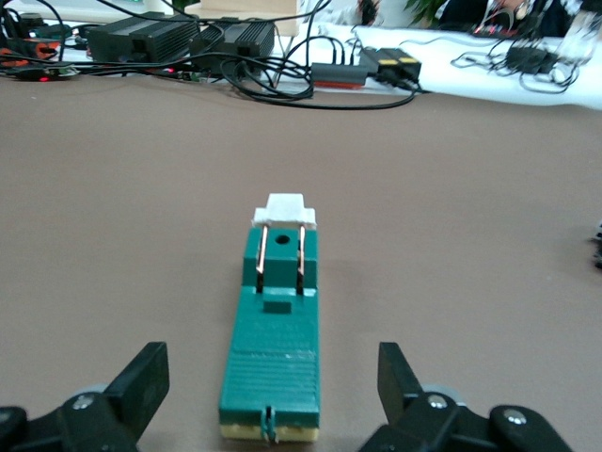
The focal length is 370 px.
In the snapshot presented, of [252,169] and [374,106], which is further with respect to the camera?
[374,106]

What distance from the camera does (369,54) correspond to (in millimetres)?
695

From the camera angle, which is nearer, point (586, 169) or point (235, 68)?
point (586, 169)

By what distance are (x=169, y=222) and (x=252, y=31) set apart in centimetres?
51.0

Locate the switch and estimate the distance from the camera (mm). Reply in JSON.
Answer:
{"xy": [276, 348], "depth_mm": 173}

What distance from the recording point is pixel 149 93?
1.753 ft

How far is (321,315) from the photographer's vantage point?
0.751 ft

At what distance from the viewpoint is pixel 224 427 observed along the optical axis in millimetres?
159

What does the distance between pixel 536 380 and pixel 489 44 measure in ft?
3.391

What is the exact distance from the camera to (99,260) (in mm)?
259

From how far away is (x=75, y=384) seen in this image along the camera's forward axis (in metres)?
0.187

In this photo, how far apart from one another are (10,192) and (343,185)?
0.300m

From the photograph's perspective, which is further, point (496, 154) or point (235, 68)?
point (235, 68)

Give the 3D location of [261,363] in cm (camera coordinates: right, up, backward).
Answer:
(-1.9, -6.1, -16.8)

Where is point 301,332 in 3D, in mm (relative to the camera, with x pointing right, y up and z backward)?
(-1, -51, -181)

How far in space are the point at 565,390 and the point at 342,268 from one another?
144 millimetres

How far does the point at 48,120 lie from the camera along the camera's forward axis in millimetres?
446

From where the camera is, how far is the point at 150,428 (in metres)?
0.171
